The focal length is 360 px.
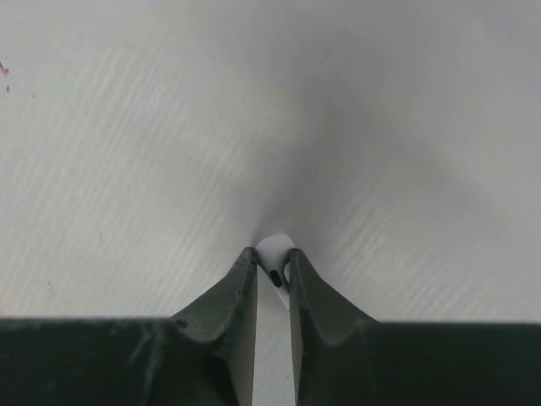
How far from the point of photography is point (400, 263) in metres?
0.149

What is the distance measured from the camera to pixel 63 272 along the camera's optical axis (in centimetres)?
16.0

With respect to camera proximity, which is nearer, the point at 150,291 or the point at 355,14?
the point at 355,14

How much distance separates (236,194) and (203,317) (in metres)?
0.075

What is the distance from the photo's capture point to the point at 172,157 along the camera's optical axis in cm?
14.6

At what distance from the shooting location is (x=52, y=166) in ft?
0.493

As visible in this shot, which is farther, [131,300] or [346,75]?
[131,300]

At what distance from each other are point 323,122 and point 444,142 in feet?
0.155

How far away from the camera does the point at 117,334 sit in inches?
1.31

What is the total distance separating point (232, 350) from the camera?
2.13 inches

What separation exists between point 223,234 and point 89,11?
9.8 cm

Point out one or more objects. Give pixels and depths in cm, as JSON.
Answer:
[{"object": "white earbud", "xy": [274, 244], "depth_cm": 15.0}]

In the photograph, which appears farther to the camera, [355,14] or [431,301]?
[431,301]

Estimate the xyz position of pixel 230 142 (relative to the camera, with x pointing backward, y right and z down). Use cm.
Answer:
(-14.3, -1.6, -2.3)

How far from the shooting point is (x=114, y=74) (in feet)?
0.462

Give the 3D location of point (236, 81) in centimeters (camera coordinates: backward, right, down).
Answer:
(-13.8, -1.3, -4.6)

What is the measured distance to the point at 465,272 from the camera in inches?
5.82

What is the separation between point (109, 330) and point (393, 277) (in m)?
0.136
